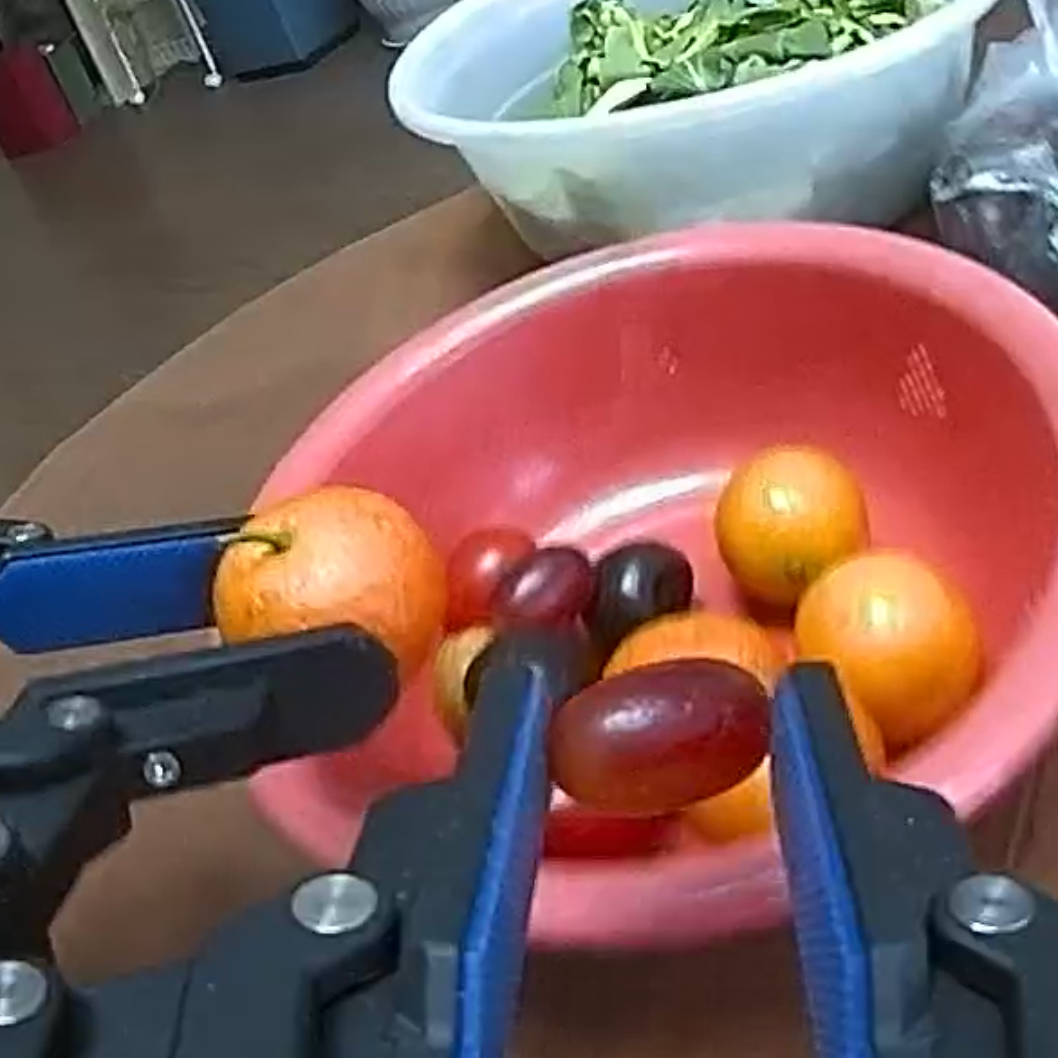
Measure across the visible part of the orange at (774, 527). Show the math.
Real span ≈ 3.6 cm
Endpoints: (727, 566), (848, 468)
Apparent span = √((848 − 727)² + (566 − 468)²) = 156 px
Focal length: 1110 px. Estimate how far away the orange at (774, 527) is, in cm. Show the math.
Depth = focal length × real span / apparent span = 1110 × 3.6 / 156 = 25.6 cm
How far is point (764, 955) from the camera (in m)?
0.200
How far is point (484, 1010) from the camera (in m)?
0.071
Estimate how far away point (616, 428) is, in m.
0.307
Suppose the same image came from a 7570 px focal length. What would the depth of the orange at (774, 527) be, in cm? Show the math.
Depth = focal length × real span / apparent span = 7570 × 3.6 / 156 = 174.7 cm
